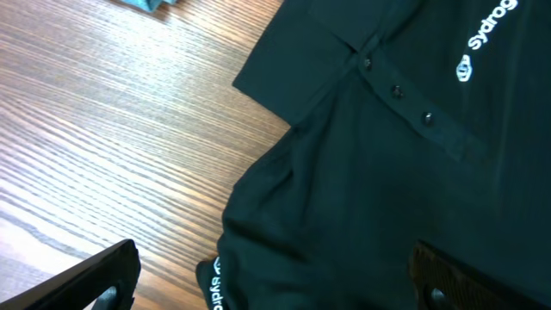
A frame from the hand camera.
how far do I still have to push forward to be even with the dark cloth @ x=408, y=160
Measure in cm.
Around 15.9 centimeters.

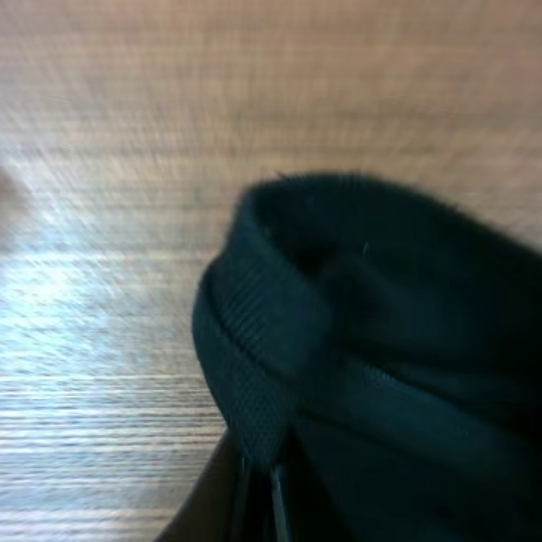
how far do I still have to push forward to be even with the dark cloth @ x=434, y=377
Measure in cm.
Around 2.8 centimeters.

